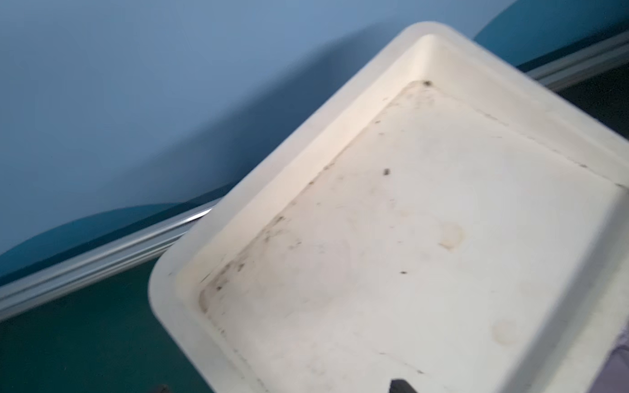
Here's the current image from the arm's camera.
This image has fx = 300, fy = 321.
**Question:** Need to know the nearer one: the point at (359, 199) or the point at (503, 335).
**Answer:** the point at (503, 335)

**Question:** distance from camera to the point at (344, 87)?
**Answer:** approx. 224 millimeters

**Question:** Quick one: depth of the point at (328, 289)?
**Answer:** approx. 193 millimeters

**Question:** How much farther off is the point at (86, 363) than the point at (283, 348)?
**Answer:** approx. 204 millimeters

